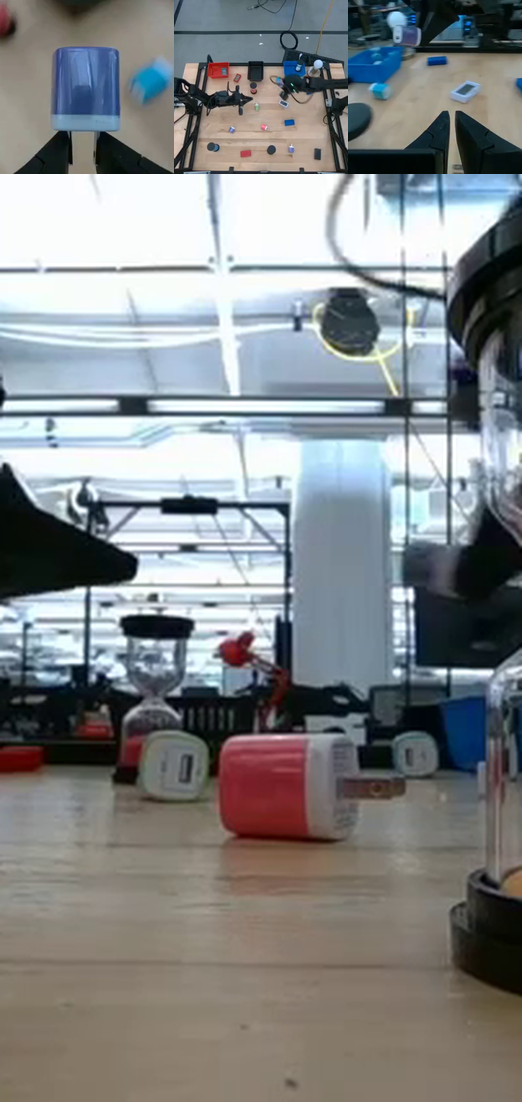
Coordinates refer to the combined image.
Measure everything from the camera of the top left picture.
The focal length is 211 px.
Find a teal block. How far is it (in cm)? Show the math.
Position in the image: (152, 80)
Opposite edges: (142, 68), (162, 91)
Size in the image = sqrt((162 - 142)^2 + (91 - 68)^2) = 30 px
Real size ≈ 3.0 cm
Depth = focal length * real size / size in the image = 211 * 3.0 / 30 = 21.1 cm
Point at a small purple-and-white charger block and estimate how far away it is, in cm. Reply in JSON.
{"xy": [85, 88], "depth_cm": 8.2}
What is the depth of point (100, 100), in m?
0.08
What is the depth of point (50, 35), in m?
0.26
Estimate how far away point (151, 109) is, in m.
0.22
